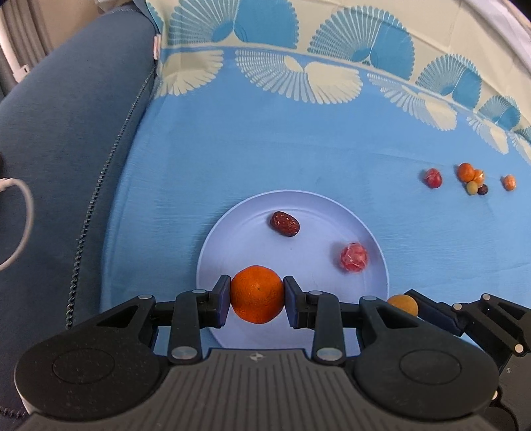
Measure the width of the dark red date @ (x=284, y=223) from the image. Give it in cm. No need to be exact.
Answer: 2 cm
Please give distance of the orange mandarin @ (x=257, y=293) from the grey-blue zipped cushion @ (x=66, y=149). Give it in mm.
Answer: 225 mm
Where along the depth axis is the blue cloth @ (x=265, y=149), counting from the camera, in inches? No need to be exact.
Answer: 13 in
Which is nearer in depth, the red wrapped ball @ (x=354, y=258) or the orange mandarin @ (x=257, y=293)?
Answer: the orange mandarin
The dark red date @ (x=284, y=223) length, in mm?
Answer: 33 mm
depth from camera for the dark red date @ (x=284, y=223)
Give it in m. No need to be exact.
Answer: 0.26 m
